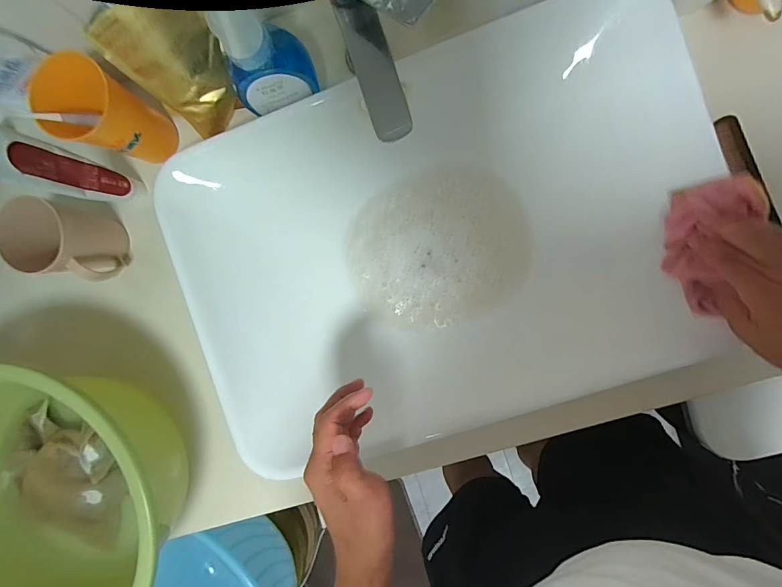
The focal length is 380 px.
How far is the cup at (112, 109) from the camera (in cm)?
43.0
